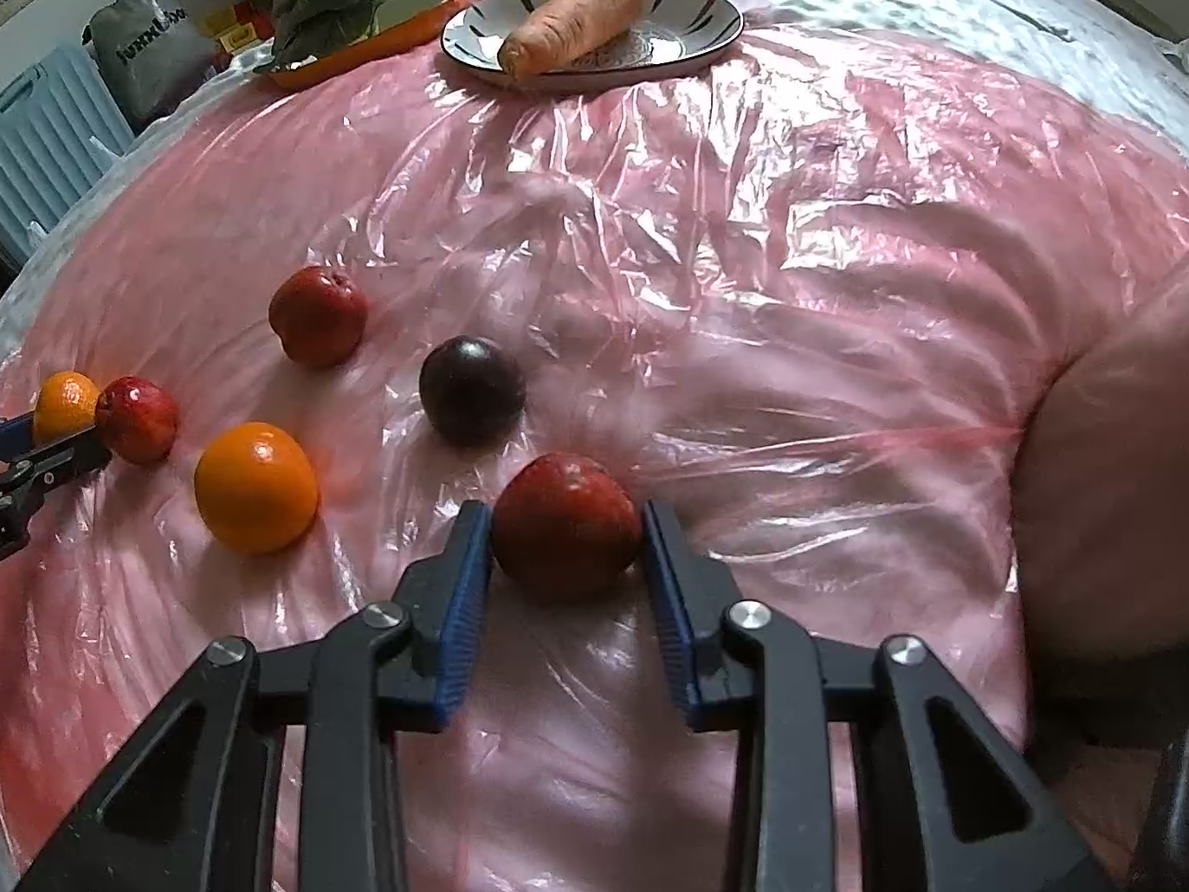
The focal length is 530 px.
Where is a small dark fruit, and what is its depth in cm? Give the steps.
Pixel: (471, 383)
Endpoints: (444, 342), (499, 437)
Span in pixels = sqrt((499 - 444)**2 + (437 - 342)**2) = 110 px
Physical span ~ 2.9 cm
Depth = focal length * physical span / span in pixels = 530 * 2.9 / 110 = 14.0 cm
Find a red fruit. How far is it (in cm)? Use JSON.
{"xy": [567, 527], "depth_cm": 10.2}
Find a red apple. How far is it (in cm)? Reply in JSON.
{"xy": [134, 417], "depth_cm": 14.8}
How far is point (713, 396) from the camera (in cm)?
13.4
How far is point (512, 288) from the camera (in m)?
0.164
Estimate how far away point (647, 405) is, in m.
0.135
